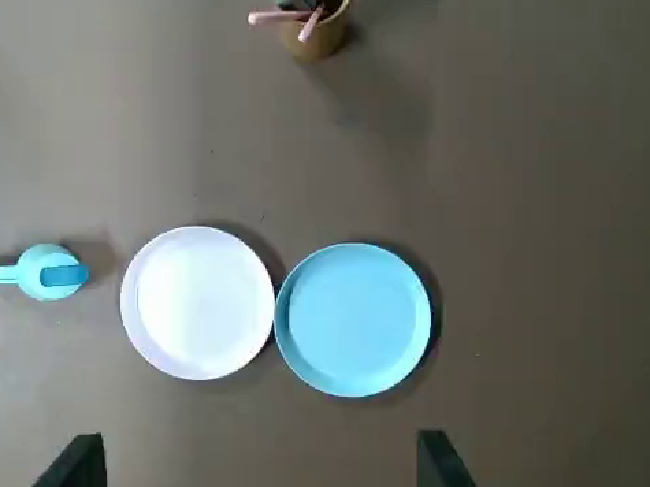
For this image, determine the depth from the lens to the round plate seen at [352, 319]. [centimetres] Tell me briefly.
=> That's 63.7 cm.
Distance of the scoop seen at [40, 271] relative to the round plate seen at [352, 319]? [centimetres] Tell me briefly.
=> They're about 35.7 cm apart.
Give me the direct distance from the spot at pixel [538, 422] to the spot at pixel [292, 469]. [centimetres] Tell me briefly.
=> They're about 30.7 cm apart.
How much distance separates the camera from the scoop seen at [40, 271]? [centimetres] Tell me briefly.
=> 56.0 cm, roughly.
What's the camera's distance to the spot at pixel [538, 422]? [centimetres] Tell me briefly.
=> I'd say 65.3 cm.
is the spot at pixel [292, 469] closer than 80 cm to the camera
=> yep
